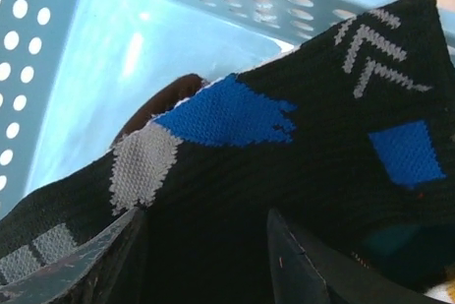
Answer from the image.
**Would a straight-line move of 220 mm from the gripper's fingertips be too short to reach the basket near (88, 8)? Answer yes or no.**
no

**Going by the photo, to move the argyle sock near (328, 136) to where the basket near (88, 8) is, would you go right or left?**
left

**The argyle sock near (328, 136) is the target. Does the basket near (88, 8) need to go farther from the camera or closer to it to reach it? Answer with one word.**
closer

